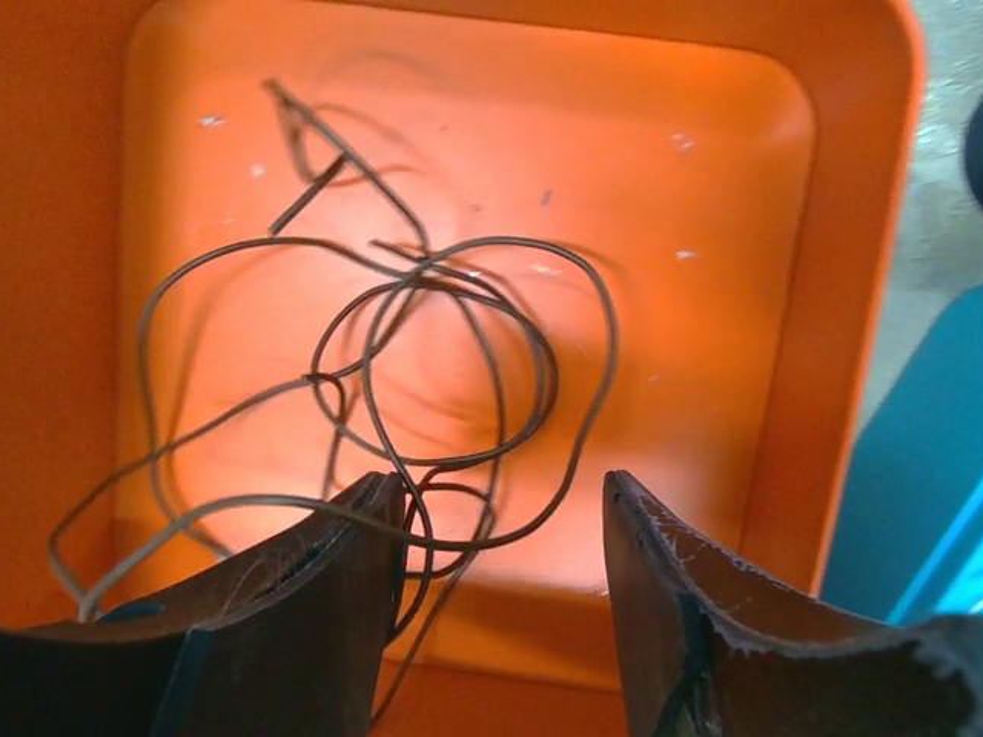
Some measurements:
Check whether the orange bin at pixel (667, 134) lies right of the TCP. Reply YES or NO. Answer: YES
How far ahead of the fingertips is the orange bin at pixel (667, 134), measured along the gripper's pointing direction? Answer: 8.0 cm along the approach axis.
